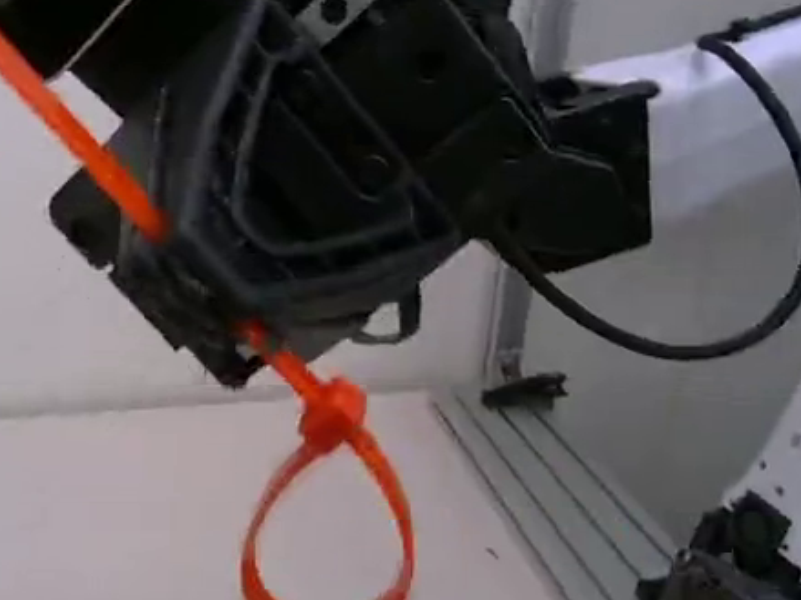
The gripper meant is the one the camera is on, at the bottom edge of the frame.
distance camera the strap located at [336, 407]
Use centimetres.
10.0 cm
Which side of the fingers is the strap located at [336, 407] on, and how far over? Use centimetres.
0.3 cm right
